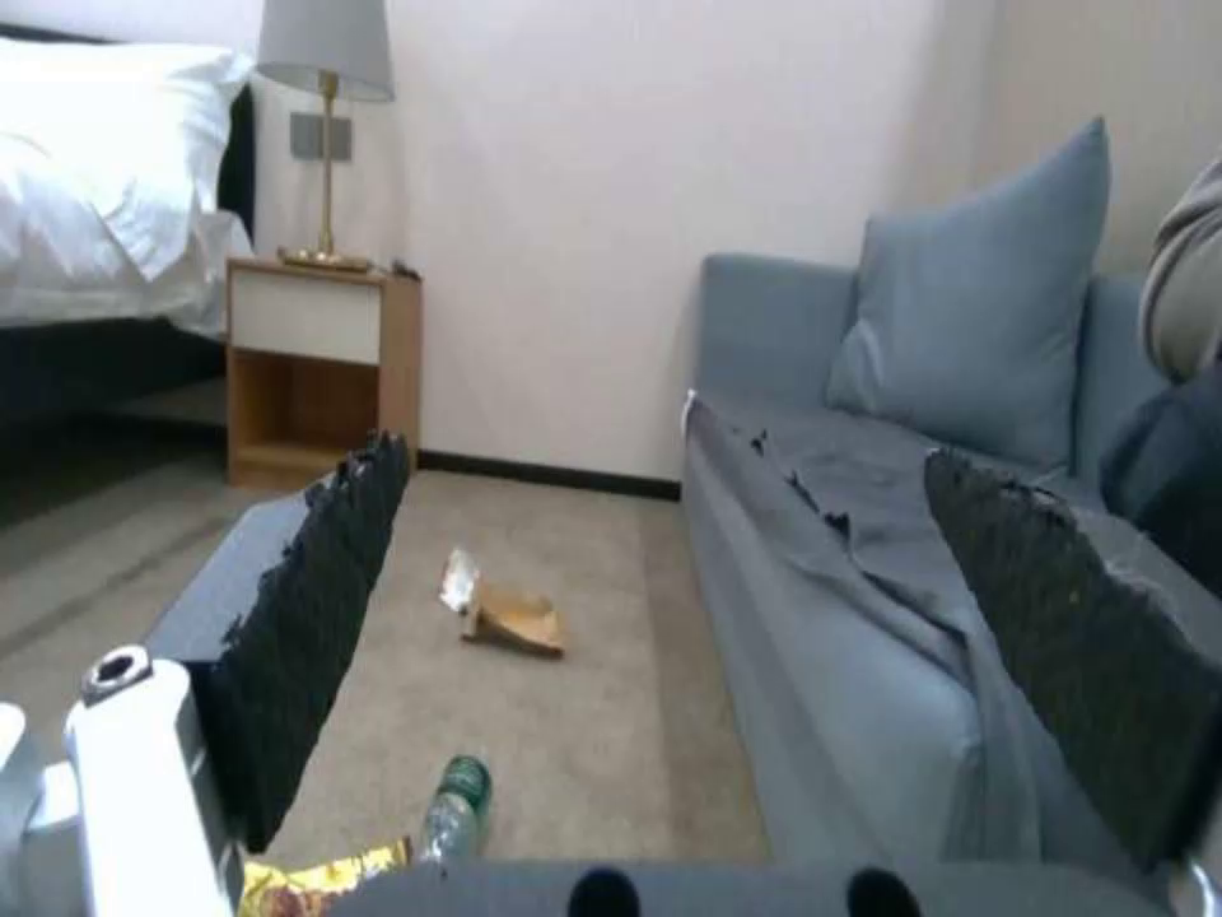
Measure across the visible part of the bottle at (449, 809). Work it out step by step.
Real span ~ 6.5 cm
Edge pixels: (430, 804), (486, 820)
Span in the image = sqrt((486 - 430)**2 + (820 - 804)**2) = 58 px
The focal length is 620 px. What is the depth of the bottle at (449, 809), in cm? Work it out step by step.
Depth = focal length * real span / span in the image = 620 * 6.5 / 58 = 69.5 cm
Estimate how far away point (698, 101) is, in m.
1.788
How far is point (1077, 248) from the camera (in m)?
1.122
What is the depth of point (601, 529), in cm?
164.9
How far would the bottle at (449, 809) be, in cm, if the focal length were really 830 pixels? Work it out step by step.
Depth = focal length * real span / span in the image = 830 * 6.5 / 58 = 93.0 cm
